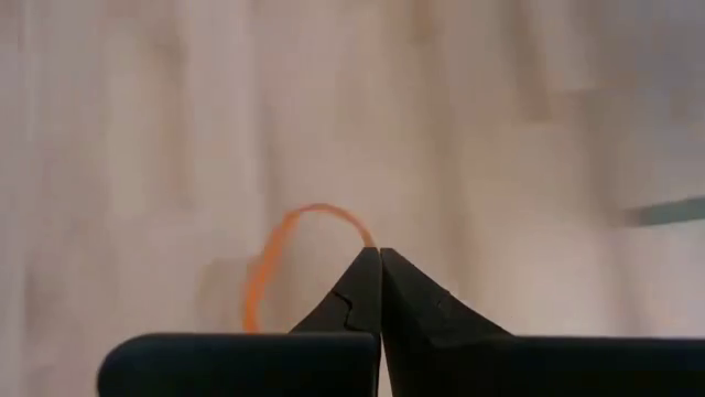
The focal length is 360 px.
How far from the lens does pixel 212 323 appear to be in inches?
8.33

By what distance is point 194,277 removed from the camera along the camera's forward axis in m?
0.213

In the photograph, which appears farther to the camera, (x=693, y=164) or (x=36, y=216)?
(x=693, y=164)

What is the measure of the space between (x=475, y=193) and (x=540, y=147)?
66 mm

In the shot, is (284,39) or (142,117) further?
(284,39)

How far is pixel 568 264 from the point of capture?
257mm

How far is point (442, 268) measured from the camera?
0.788 ft

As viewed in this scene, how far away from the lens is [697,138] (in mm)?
292

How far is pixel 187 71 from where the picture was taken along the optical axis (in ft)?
0.752

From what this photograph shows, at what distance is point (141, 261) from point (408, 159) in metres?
0.180

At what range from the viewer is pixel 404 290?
76 mm

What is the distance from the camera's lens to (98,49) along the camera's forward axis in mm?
222

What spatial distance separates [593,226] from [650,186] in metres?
0.064

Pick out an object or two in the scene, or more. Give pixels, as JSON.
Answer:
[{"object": "orange rubber band", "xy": [268, 261]}]

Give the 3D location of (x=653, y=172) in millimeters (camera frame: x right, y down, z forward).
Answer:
(242, -23, 280)

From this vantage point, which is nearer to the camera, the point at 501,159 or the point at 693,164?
the point at 501,159

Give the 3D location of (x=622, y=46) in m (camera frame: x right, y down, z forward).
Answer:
(0.227, -0.128, 0.292)

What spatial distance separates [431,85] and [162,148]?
0.610 feet
